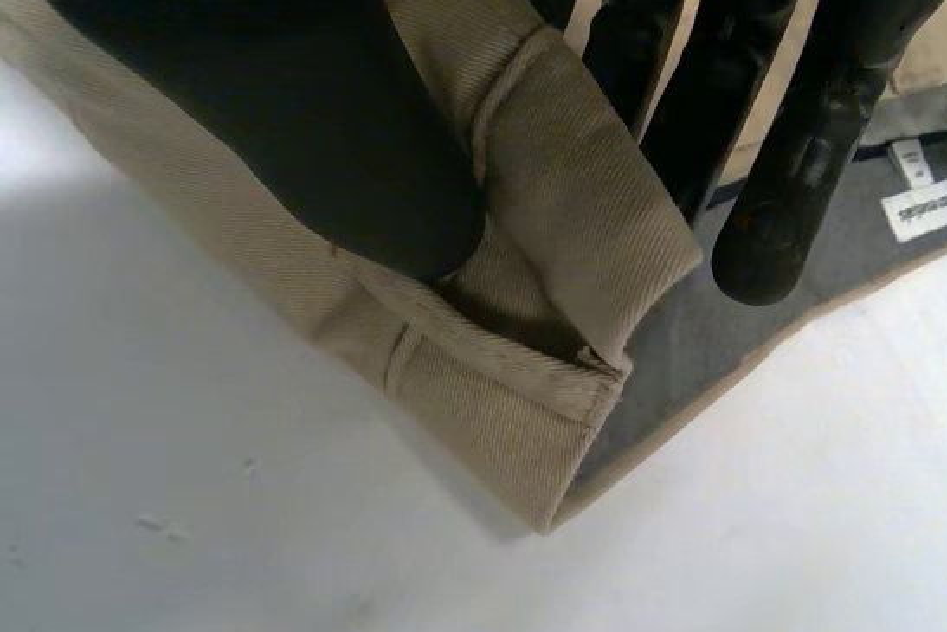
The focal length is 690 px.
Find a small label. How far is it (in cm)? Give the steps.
Pixel: (918, 212)
Opposite edges: (933, 186), (946, 225)
Span in pixels = √((946 - 933)² + (225 - 186)²) = 41 px
Real span ≈ 1.6 cm
Depth = focal length · real span / span in pixels = 690 · 1.6 / 41 = 26.9 cm
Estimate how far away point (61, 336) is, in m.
0.113
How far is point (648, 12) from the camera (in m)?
0.134
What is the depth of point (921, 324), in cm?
23.5
